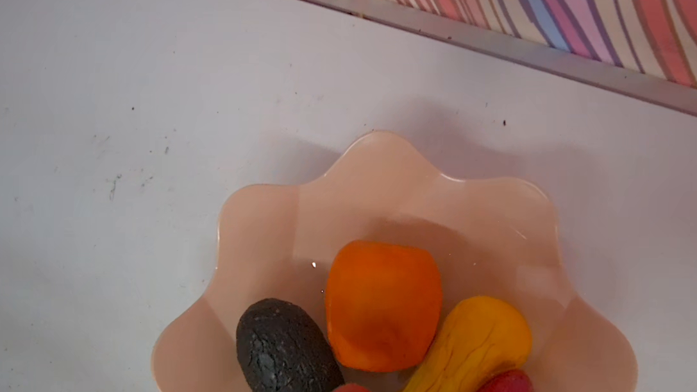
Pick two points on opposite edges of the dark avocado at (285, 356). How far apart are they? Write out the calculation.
Physical size: about 4.8 cm
Edges: (246, 380), (322, 335)
Apparent size = sqrt((322 - 246)^2 + (380 - 335)^2) = 88 px
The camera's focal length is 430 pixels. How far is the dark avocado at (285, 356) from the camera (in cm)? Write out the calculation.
Depth = focal length * physical size / apparent size = 430 * 4.8 / 88 = 23.5 cm
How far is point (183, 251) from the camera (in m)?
0.334
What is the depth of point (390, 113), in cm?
34.5
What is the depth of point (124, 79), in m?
0.384
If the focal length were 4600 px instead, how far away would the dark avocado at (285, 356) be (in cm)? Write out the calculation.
Depth = focal length * physical size / apparent size = 4600 * 4.8 / 88 = 250.9 cm
